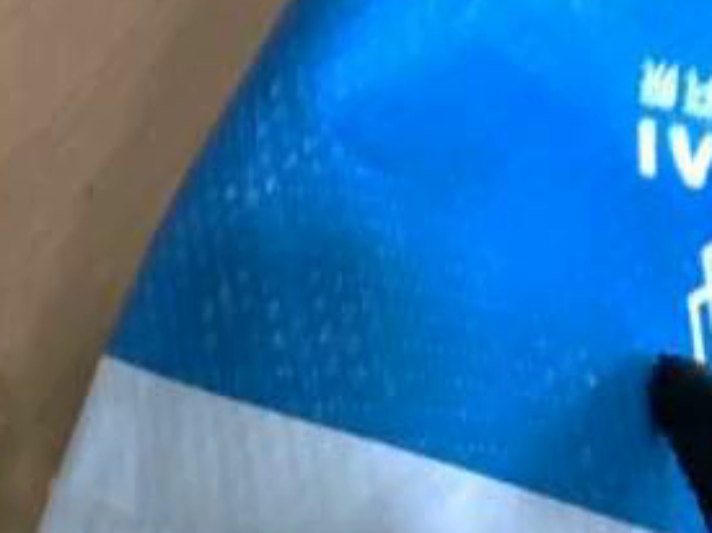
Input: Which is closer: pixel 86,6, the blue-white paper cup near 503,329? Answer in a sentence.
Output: The blue-white paper cup near 503,329 is in front.
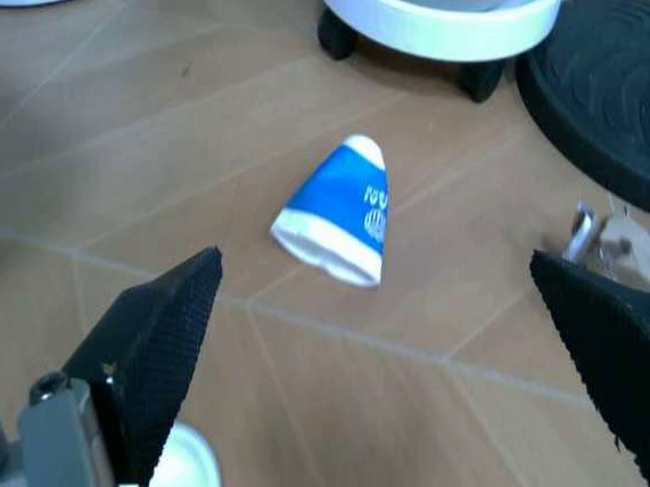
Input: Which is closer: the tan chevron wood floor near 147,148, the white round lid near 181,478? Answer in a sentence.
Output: The white round lid is in front.
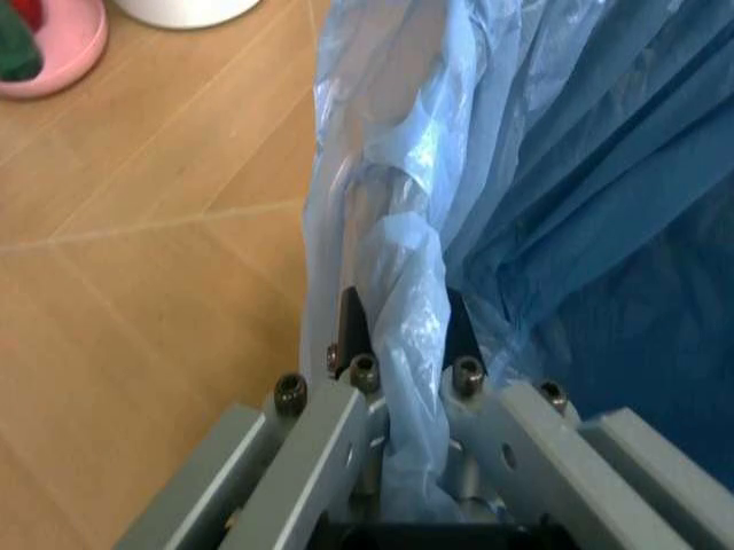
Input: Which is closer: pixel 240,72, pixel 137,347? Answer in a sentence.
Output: Pixel 137,347 is in front.
